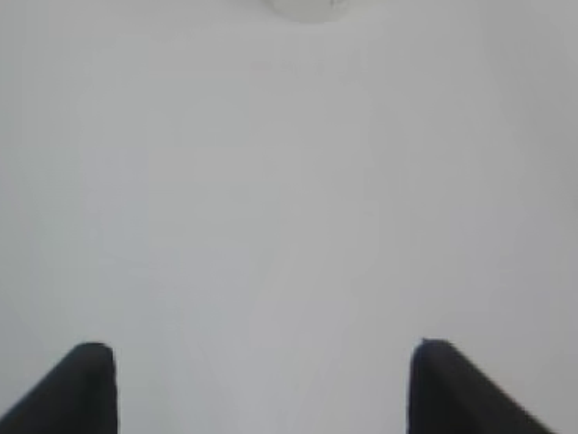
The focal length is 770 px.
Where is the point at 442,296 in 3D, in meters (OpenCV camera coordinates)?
(0.076, 0.040, 0.389)

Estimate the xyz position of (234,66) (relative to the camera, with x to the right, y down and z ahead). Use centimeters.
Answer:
(-3.4, -9.2, 46.7)

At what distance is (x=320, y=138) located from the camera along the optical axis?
1.447 feet

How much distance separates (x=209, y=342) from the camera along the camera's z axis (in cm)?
36.6

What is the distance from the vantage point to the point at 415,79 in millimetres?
472

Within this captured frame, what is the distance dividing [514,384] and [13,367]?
9.11 inches

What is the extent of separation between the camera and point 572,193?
0.431 meters

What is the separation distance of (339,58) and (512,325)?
19.4 cm

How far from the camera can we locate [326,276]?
39.1cm

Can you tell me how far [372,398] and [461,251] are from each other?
96mm

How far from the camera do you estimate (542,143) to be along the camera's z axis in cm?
45.0

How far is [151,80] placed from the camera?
1.494ft

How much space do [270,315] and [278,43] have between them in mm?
189

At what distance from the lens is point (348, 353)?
369 millimetres

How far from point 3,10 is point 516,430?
46.5cm

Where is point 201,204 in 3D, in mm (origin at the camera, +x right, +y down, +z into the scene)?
(-47, -7, 409)

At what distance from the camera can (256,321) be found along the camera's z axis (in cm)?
37.4

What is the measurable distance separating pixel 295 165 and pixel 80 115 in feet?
0.416
